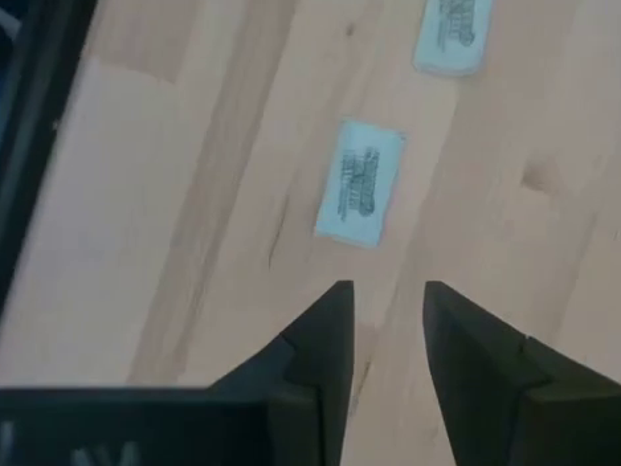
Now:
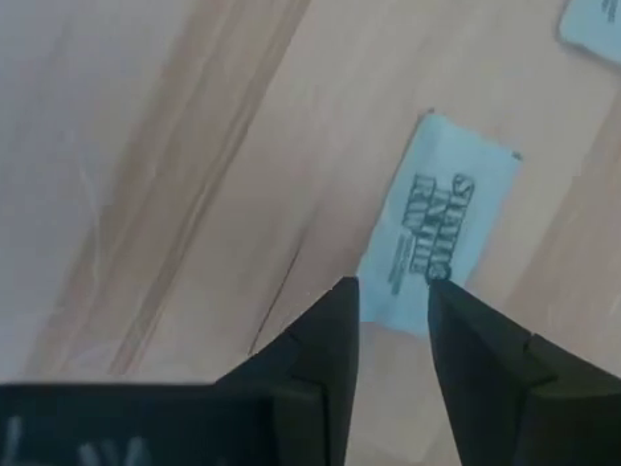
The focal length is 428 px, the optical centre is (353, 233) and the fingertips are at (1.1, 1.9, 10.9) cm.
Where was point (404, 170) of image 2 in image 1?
[337, 151]
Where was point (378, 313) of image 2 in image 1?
[333, 231]
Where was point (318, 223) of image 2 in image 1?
[294, 188]
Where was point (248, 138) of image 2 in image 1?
[253, 151]
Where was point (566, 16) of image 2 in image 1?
[416, 52]
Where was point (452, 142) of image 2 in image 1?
[361, 132]
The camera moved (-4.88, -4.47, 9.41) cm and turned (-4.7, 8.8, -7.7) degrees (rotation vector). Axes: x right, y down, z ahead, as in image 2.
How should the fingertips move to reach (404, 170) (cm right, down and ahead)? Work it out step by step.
Same point in image 1: (337, 151)
Lens distortion: small
Corrected for the turn = (337, 151) rotated by (4.7, -8.8, 7.7) degrees = (284, 106)
Disparity in x = 284 - 404 = -120 px
Pixels from centre = 284 - 353 = -69 px
Depth = (focal length × move right - pixels from centre × move ahead) / disparity = (428 × (-4.88) - (-69) × 9.41) / (-120) = (-2088.64 - (-649.29)) / (-120) = -1439.35 / (-120) = 12.0 cm
Right of the camera = (x - centre x) × depth / focal length = (404 - 353) × 12.0 / 428 = 1.4 cm
Down from the camera = (y - centre y) × depth / focal length = (170 - 233) × 12.0 / 428 = -1.8 cm
Offset = (right, down, depth) - fingertips = (1.4, -1.8, 12.0) - (1.1, 1.9, 10.9) = (0.3, -3.7, 1.1) cm
Between the fingers? no
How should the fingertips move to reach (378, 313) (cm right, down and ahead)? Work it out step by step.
Same point in image 1: (333, 231)
Lens distortion: small
Corrected for the turn = (333, 231) rotated by (4.7, -8.8, 7.7) degrees = (269, 188)
Disparity in y = 188 - 313 = -125 px
Pixels from centre = 188 - 233 = -45 px
Depth = (focal length × move down - pixels from centre × move ahead) / disparity = (428 × (-4.47) - (-45) × 9.41) / (-125) = (-1913.16 - (-423.45)) / (-125) = -1489.71 / (-125) = 11.9 cm
Right of the camera = (x - centre x) × depth / focal length = (378 - 353) × 11.9 / 428 = 0.7 cm
Down from the camera = (y - centre y) × depth / focal length = (313 - 233) × 11.9 / 428 = 2.2 cm
Offset = (right, down, depth) - fingertips = (0.7, 2.2, 11.9) - (1.1, 1.9, 10.9) = (-0.4, 0.3, 1.0) cm
Between the fingers? maybe
